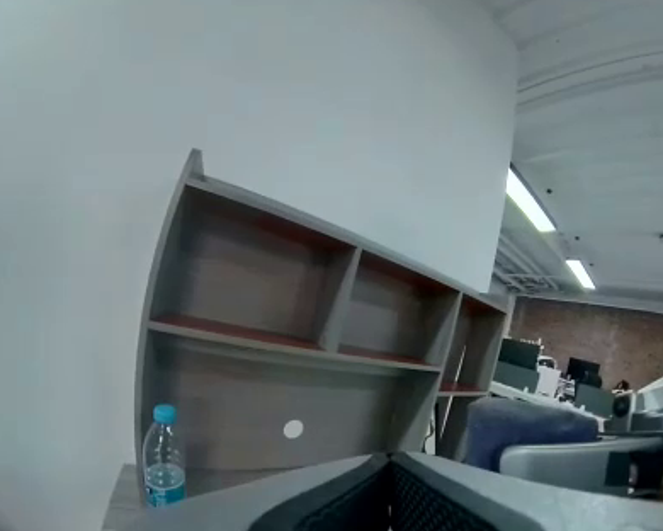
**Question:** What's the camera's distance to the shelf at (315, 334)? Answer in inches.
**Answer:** 21.7 in

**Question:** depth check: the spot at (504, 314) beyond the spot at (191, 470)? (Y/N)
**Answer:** Y

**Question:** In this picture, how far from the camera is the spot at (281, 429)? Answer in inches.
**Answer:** 21.4 in

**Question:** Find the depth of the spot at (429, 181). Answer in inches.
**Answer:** 30.3 in

